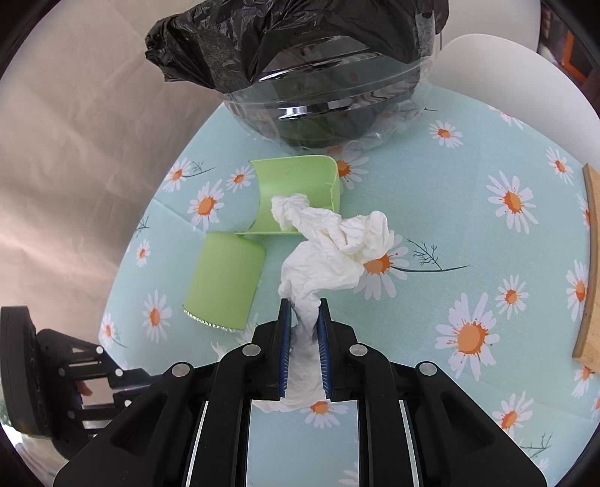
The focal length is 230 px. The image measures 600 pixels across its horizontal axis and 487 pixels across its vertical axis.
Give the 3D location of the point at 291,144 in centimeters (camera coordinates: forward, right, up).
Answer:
(19.6, -0.7, 9.6)

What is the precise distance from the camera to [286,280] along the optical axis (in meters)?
0.12

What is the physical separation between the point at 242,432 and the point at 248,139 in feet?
0.99

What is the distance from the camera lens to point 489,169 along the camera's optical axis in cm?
16.2

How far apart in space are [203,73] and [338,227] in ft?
0.51

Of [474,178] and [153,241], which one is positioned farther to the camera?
[153,241]

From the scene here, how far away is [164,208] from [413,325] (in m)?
0.34

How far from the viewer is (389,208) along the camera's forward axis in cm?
18.7

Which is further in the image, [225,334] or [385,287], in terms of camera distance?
[225,334]

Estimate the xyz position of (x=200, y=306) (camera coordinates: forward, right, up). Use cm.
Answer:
(18.1, -8.4, -4.9)

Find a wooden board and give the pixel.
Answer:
[594,275]

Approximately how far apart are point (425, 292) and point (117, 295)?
413mm

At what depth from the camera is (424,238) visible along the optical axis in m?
0.17

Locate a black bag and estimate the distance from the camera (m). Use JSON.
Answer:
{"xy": [319, 93], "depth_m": 0.134}

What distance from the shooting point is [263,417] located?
0.539 ft

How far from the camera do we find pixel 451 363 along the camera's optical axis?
0.13 metres

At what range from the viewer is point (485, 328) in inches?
5.12

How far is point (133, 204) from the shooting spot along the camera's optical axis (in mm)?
451
